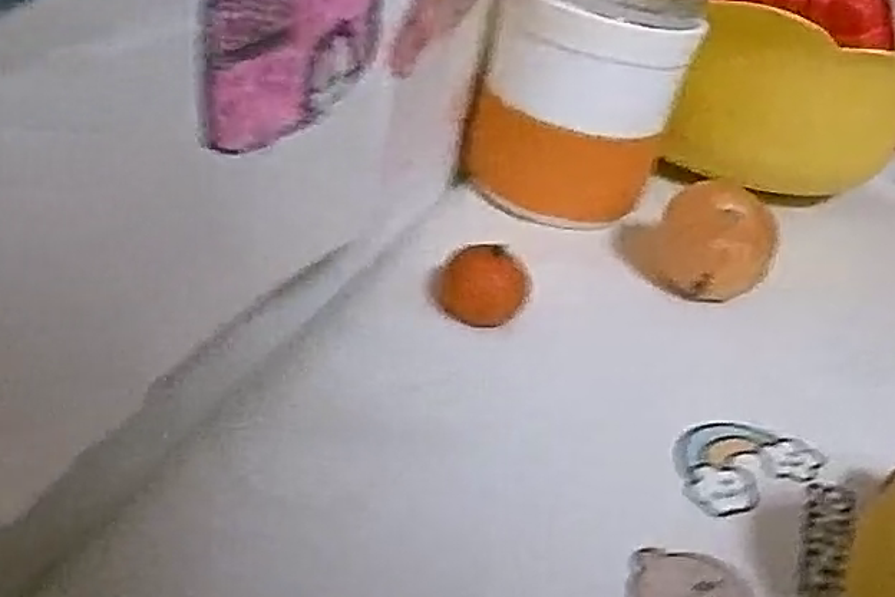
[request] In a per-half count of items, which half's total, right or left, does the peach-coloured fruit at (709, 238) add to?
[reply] right
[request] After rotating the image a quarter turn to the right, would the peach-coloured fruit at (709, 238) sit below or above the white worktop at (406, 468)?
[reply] below
